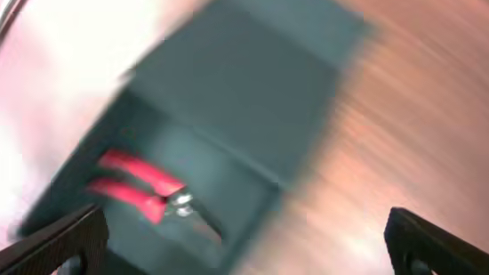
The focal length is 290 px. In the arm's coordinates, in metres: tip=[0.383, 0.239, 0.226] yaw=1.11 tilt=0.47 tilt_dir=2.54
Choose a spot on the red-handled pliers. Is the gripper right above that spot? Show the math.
Red-handled pliers: at (175, 202)
Going straight down, the gripper lands at: (235, 160)
Gap right in the image ≈ -0.067 m
Gap up in the image ≈ -0.059 m
Image right, in the arm's axes = (cos(yaw), sin(yaw)) = (cos(1.11), sin(1.11)) = (0.445, 0.896)
Image up, in the arm's axes = (-sin(yaw), cos(yaw)) = (-0.896, 0.445)
Move = gap right · image right + gap up · image up = -0.067 · (0.445, 0.896) + (-0.059) · (-0.896, 0.445) = (0.023, -0.086) m
New position = tip + move = (0.383, 0.239) + (0.023, -0.086) = (0.406, 0.153) m
Distance to move = √(0.023² + (-0.086)²) = 0.089 m
Lined up (within 0.02 m)? 0.089 ≥ 0.02, so no
